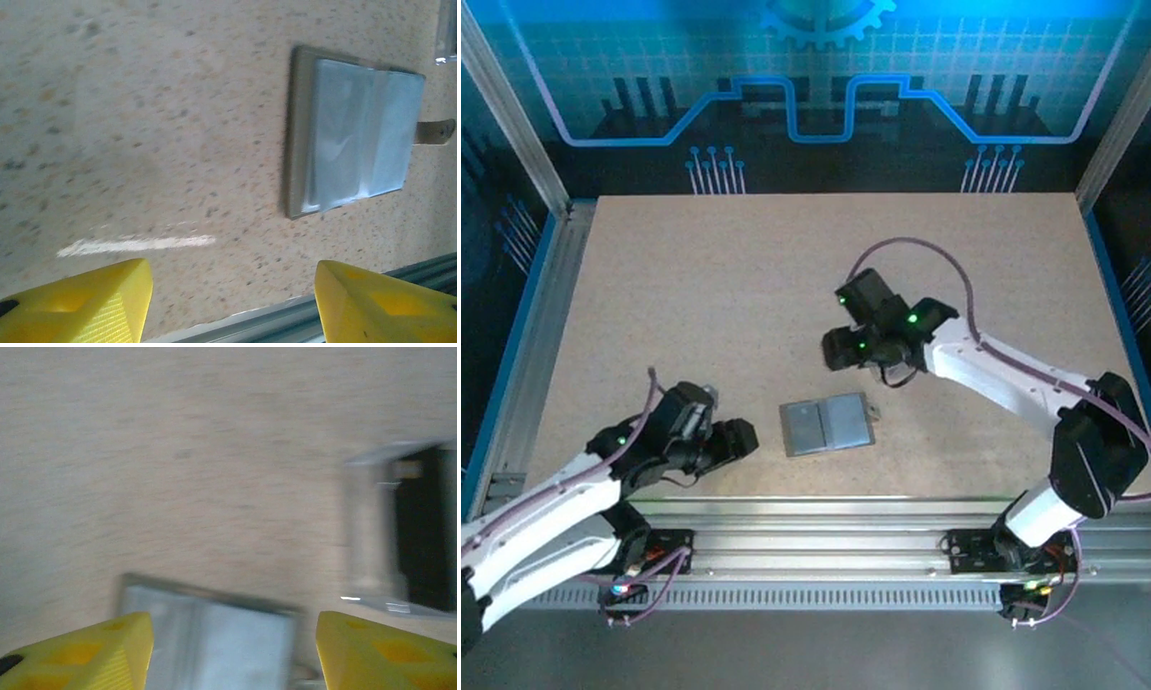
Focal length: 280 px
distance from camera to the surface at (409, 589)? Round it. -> The depth is 18 centimetres.
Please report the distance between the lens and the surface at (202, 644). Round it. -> Somewhere near 21 centimetres.
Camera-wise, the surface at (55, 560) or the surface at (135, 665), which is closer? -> Going with the surface at (135, 665).
